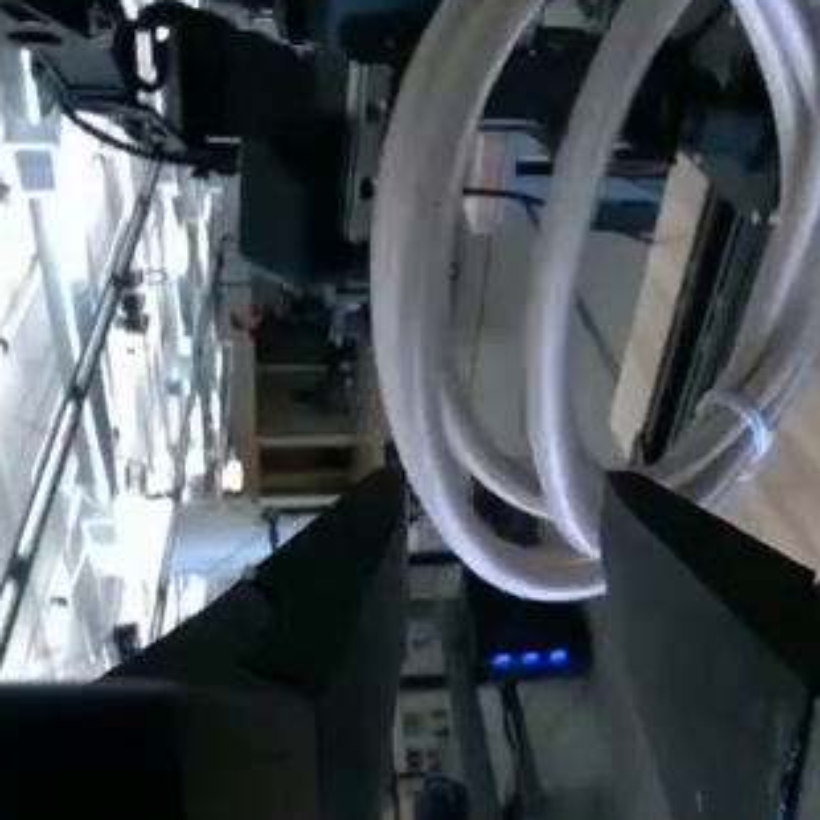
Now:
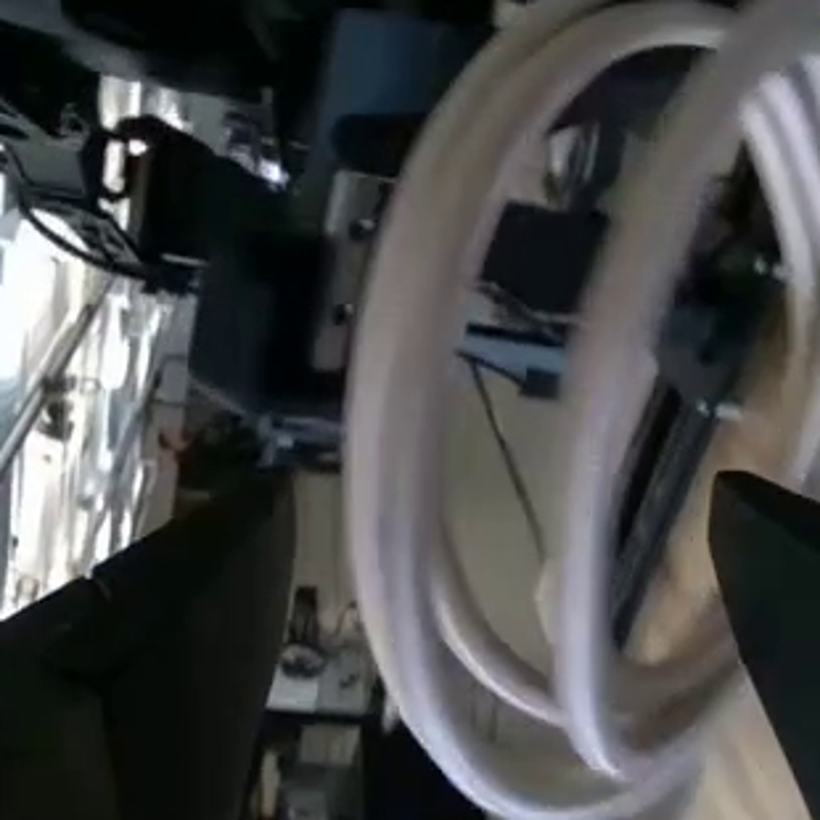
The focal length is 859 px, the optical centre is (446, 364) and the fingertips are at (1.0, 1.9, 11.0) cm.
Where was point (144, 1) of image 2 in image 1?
out of view
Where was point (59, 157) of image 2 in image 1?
[94, 56]
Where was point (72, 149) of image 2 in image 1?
[104, 46]
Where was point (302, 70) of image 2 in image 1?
out of view
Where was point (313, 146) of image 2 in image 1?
[323, 43]
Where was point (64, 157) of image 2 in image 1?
[98, 55]
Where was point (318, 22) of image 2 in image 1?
out of view
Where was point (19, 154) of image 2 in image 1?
[56, 59]
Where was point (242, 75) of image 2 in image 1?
out of view
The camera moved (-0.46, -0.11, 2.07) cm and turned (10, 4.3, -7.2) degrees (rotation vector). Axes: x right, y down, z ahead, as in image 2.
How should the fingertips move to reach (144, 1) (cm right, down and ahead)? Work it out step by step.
Match in image 1: out of view, so can't triangulate
Estimated depth ≈ 17.2 cm
Right of the camera = (x - centre x) × depth / focal length = (144 - 446) × 17.2 / 859 = -6.0 cm
Down from the camera = (y - centre y) × depth / focal length = (1 - 364) × 17.2 / 859 = -7.3 cm
Offset = (right, down, depth) - fingertips = (-6.0, -7.3, 17.2) - (1.0, 1.9, 11.0) = (-7.0, -9.2, 6.2) cm
If I closed now, would that point be between the fingertips? no
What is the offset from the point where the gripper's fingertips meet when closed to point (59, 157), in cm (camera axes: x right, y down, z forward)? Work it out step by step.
Match in image 1: (94, 56)
Lens distortion: small
With the camera's turn undone = (94, 56) rotated by (-10, -4.3, 7.2) degrees = (68, 165)
Shift in x = 68 - 59 = 9 px, too small to triangulate
Estimated depth ≈ 27.8 cm
Right of the camera = (x - centre x) × depth / focal length = (59 - 446) × 27.8 / 859 = -12.5 cm
Down from the camera = (y - centre y) × depth / focal length = (157 - 364) × 27.8 / 859 = -6.7 cm
Offset = (right, down, depth) - fingertips = (-12.5, -6.7, 27.8) - (1.0, 1.9, 11.0) = (-13.5, -8.6, 16.8) cm
If I closed now, would that point be between the fingertips? no
